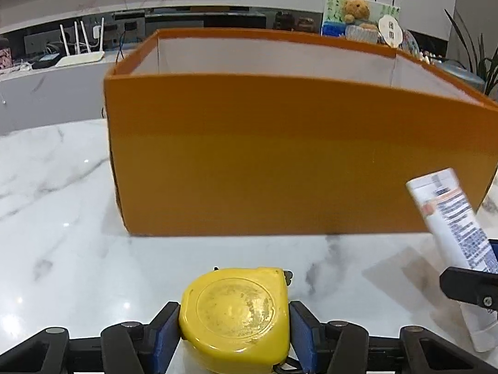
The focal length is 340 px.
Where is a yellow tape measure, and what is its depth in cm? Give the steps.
Location: (237, 321)
Edge pixels: (179, 321), (289, 321)
Size in pixels = 289 - 179 = 110 px
Real size ≈ 4.3 cm
Distance from the camera = focal length * real size / size in pixels = 340 * 4.3 / 110 = 13.3 cm
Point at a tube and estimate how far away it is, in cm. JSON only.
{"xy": [455, 238], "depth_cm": 16.0}
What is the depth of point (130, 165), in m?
0.200
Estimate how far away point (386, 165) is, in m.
0.210
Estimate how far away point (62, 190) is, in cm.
28.2
